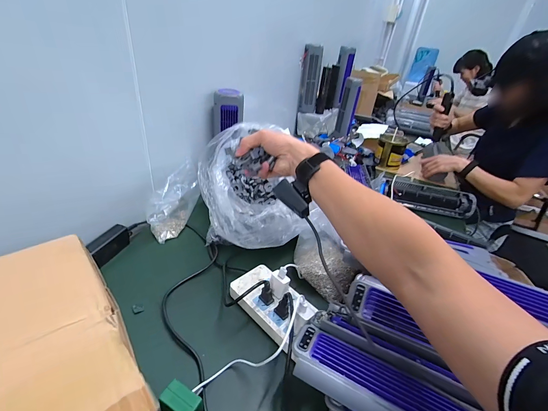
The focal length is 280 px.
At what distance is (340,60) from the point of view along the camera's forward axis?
154.9 centimetres

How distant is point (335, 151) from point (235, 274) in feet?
2.79

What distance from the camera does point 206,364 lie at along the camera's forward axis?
0.46m

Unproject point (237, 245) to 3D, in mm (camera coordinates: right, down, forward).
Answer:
(-73, 80, 564)

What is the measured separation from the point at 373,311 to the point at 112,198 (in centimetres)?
74.8

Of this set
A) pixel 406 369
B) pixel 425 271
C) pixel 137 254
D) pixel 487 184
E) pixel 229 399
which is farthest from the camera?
pixel 487 184

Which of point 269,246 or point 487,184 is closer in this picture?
point 269,246

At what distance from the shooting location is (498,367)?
206mm

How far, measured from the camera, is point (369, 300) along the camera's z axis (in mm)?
433

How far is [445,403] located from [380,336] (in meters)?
0.10

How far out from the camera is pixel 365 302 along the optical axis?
43.3cm

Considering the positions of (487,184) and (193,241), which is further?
(487,184)

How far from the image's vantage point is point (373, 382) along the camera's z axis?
367 millimetres

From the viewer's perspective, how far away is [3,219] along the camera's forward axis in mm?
624

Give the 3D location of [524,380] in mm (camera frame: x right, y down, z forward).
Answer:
(174, 122, 194)

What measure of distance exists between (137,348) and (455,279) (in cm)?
48.1

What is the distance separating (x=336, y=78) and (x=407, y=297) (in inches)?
59.23

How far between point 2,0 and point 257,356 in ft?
3.16

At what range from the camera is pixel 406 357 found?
1.249 feet

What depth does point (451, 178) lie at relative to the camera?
1.20 metres

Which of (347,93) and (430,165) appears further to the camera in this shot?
(347,93)

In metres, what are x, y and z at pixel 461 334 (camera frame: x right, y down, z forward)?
(0.160, 0.111, 0.239)

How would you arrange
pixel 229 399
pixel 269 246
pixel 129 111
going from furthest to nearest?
1. pixel 129 111
2. pixel 269 246
3. pixel 229 399
